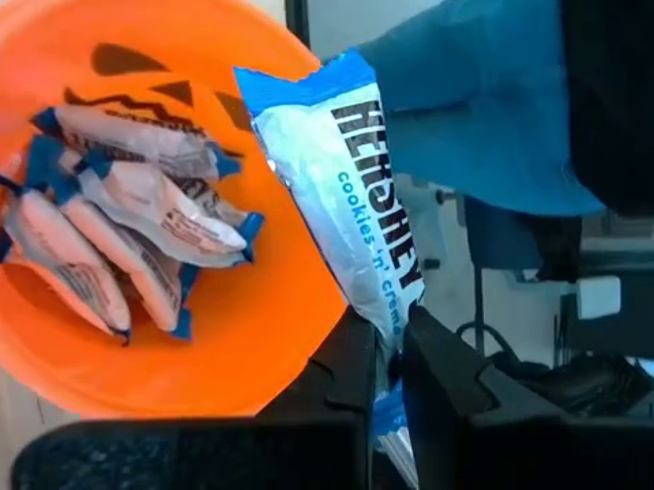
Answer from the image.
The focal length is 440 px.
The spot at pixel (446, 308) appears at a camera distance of 1.873 m.
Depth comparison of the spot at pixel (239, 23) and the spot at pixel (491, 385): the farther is the spot at pixel (239, 23).
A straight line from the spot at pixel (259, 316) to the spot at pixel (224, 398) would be 0.050 m long.
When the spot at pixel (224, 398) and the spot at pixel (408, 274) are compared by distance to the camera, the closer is the spot at pixel (408, 274).
